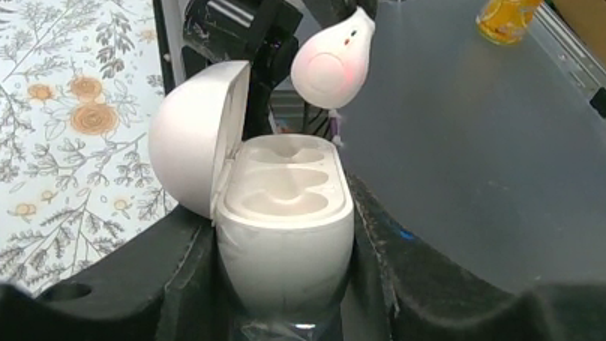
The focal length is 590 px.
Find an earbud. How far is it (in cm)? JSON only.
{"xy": [329, 68], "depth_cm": 12.5}
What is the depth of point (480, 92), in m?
0.687
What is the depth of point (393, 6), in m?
0.786
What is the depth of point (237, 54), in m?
0.443
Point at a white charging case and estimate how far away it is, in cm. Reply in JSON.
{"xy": [272, 194], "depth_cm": 10.3}
